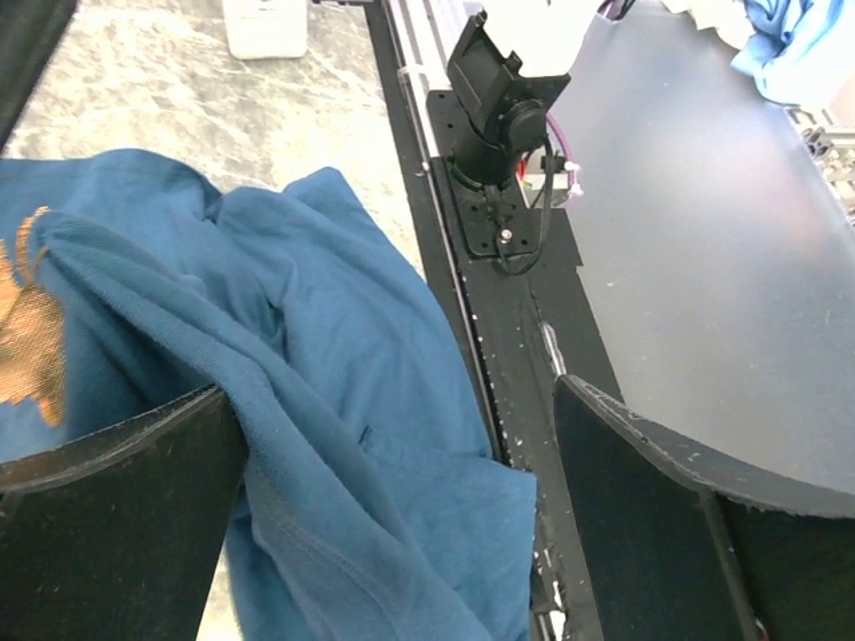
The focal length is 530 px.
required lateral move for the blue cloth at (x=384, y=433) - Left
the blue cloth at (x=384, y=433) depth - 0.388 m
